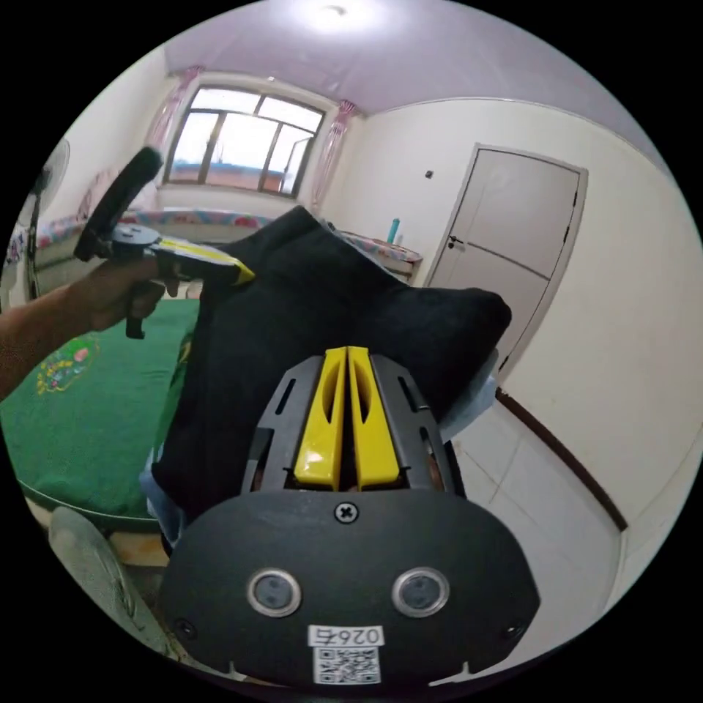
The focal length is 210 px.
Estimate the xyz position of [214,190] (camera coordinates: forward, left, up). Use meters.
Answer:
(2.032, 2.029, 2.414)

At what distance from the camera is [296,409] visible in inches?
3.11

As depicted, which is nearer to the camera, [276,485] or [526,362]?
[276,485]

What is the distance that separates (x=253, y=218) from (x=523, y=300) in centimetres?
224.8

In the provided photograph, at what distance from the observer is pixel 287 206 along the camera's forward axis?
9.085 ft

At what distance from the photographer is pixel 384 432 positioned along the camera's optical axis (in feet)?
0.234

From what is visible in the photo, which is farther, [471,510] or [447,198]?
[447,198]

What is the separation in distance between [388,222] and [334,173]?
1.534 m

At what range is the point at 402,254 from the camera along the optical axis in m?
2.093

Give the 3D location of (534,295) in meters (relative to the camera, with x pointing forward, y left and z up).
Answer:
(1.338, -1.577, 0.524)

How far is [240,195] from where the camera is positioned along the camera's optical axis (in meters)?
2.294

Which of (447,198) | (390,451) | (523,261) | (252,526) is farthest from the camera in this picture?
(447,198)

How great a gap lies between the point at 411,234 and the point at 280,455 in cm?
274.1

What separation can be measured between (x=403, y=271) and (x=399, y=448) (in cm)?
253.2

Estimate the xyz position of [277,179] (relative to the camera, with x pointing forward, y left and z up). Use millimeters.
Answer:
(2478, 1230, 2845)

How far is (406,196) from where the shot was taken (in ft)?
6.926

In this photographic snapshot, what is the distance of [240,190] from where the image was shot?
2.262 meters

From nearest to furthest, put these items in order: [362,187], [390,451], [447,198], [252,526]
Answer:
[252,526], [390,451], [447,198], [362,187]

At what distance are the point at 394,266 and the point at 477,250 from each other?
92.4cm

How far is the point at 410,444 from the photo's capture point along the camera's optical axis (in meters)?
0.067

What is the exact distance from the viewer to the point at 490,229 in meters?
1.508

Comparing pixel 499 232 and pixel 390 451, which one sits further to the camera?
pixel 499 232

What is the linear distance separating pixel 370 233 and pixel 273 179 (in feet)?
6.172
